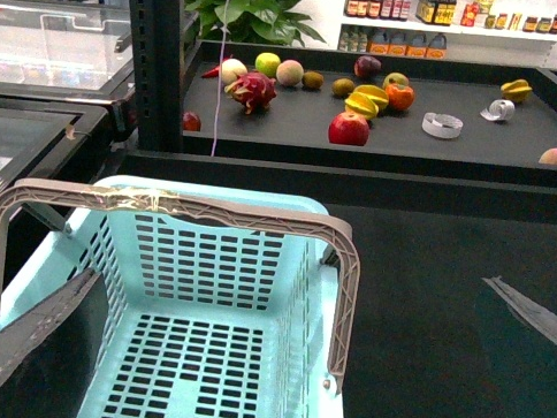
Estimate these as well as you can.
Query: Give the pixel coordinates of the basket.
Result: (x=189, y=370)
